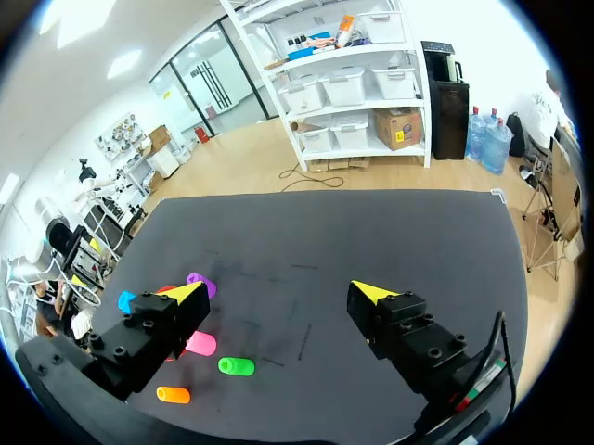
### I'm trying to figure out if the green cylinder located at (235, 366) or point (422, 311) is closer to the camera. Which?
point (422, 311)

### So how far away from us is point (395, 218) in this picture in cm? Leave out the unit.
30.5

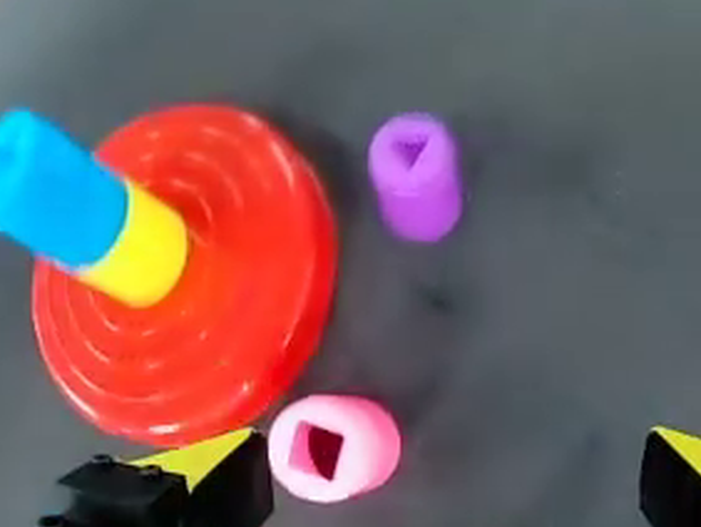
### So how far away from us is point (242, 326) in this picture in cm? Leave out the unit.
21.7

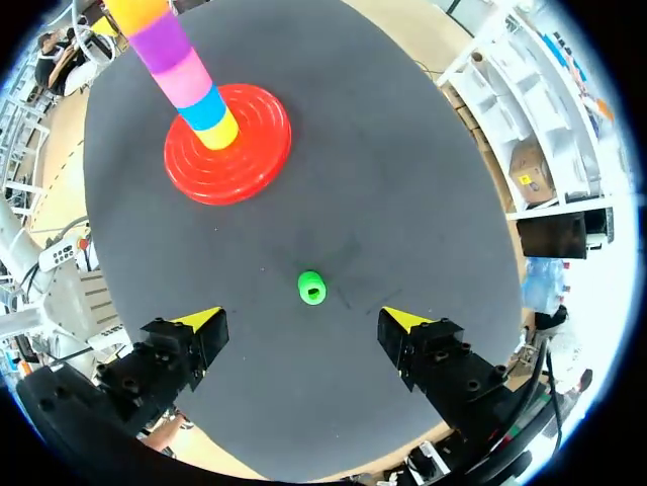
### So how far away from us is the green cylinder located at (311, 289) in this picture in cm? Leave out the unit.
20.3

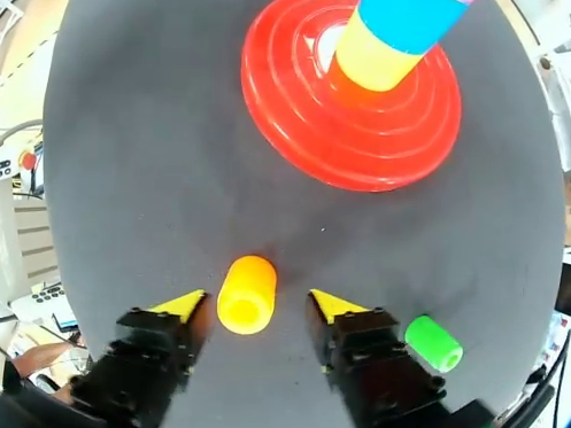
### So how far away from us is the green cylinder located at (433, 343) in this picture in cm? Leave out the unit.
13.4

